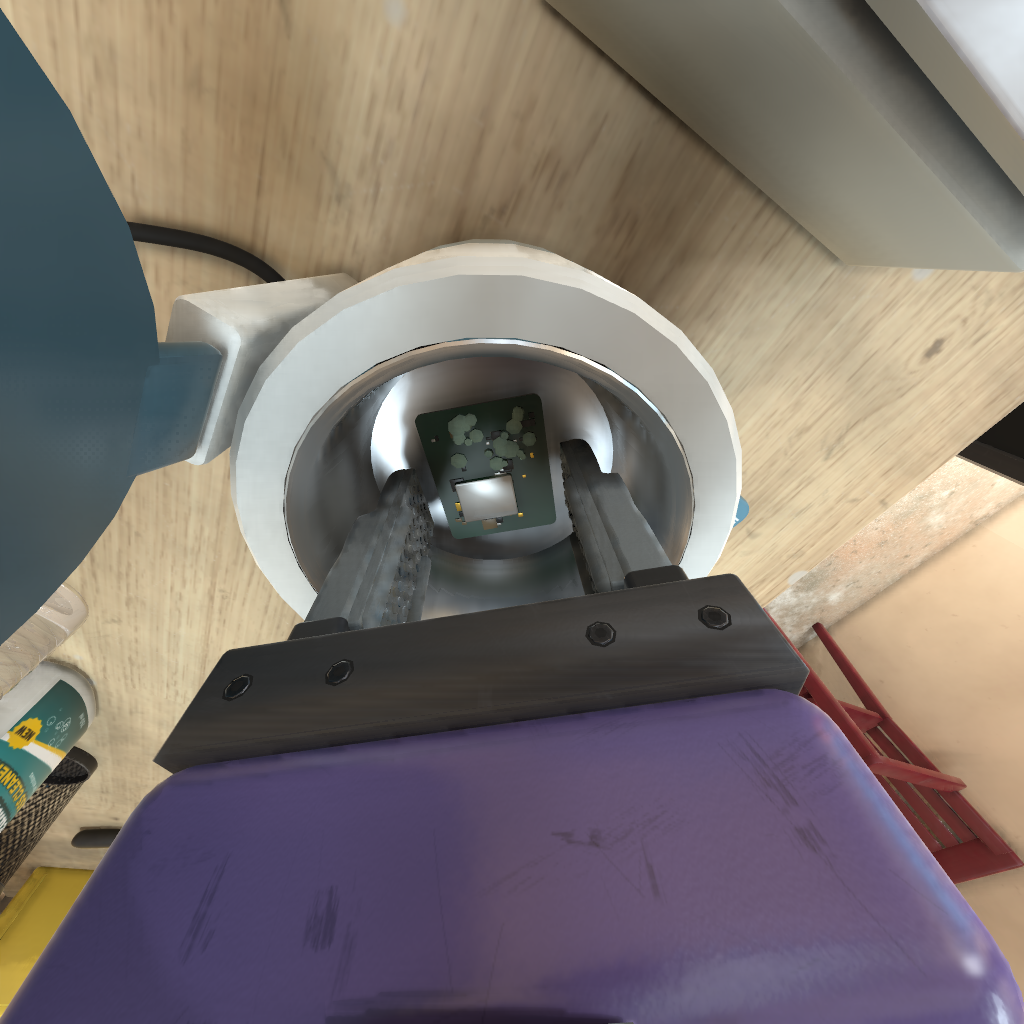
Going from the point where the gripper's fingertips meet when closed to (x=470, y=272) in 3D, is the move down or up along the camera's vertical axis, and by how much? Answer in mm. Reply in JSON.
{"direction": "up", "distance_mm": 37}

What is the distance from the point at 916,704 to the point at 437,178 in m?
2.15

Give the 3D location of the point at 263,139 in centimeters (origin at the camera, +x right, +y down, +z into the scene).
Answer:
(-9.0, -13.5, 13.7)

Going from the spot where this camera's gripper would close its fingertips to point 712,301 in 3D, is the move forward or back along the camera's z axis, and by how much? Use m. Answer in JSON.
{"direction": "forward", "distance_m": 0.021}

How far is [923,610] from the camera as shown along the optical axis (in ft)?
4.85

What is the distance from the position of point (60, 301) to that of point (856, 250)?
227 mm

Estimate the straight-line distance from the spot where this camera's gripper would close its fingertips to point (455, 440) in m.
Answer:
0.02

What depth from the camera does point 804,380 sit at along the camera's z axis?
0.643 ft

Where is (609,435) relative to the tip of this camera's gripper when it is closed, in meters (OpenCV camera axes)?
(0.047, -0.020, 0.000)

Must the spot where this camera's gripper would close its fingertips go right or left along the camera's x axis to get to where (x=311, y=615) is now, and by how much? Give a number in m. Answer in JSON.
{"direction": "left", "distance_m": 0.039}

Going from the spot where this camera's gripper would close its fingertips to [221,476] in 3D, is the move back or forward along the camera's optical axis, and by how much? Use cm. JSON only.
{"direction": "forward", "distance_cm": 6.0}

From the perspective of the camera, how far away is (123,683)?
315 millimetres

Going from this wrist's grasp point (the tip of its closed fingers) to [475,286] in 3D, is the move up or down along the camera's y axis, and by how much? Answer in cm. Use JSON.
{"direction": "up", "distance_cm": 3.5}

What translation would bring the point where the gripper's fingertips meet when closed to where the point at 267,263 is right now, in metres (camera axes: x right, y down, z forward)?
(-0.094, -0.093, 0.005)

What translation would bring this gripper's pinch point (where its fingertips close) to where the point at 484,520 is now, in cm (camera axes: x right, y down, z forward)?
(-0.5, 1.5, 1.6)

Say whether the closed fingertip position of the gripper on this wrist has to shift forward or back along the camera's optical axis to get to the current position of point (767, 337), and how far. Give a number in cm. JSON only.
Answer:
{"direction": "forward", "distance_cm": 3.0}

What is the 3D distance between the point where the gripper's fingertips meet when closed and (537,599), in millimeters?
54

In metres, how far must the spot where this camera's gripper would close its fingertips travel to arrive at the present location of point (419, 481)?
0.03

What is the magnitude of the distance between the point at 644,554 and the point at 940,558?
217.2 cm

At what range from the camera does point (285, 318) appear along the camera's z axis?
0.320 ft
